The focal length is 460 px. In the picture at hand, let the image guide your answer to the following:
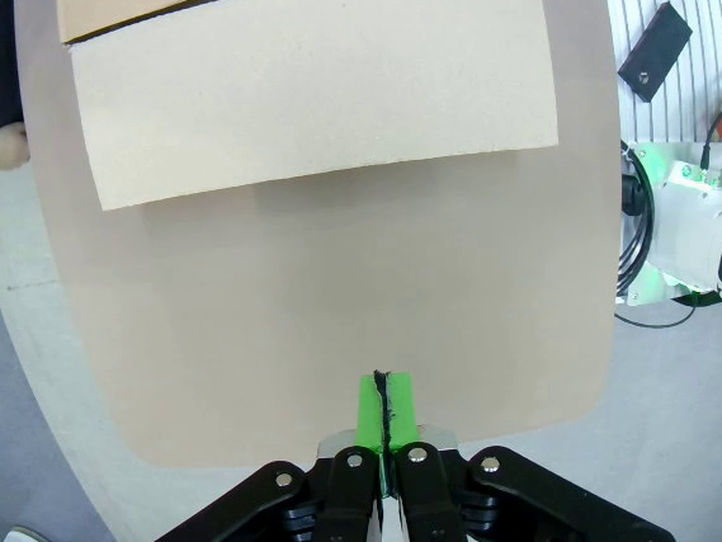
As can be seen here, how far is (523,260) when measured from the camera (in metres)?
0.44

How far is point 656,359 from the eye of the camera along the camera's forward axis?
1.35 meters

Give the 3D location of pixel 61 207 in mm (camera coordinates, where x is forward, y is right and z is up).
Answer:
(408, -314, 69)

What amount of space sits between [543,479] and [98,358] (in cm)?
51.0

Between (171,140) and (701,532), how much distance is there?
302.1 centimetres

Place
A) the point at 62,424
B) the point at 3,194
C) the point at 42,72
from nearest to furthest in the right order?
the point at 42,72 < the point at 3,194 < the point at 62,424

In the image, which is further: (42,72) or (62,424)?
(62,424)

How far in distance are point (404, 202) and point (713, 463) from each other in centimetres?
223.1

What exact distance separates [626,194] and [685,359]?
1243 millimetres

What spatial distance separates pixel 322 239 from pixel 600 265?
29.3cm

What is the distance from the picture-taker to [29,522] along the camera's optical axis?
1.80 metres

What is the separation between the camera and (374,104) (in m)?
0.29

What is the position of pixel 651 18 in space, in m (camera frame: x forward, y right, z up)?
(0.471, 0.397, 0.351)

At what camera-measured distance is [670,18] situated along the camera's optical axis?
0.46 m

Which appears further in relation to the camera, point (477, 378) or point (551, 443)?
point (551, 443)

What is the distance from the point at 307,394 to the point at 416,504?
1.315ft

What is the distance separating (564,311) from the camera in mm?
461

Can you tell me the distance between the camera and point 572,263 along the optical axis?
0.44 m

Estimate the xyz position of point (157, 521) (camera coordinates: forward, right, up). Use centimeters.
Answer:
(171.9, -92.3, -112.4)

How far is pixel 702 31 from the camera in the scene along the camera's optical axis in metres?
0.47

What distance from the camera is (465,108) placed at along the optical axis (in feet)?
0.96

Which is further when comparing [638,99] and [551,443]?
[551,443]

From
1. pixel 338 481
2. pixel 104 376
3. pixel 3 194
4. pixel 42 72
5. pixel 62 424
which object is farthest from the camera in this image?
pixel 62 424
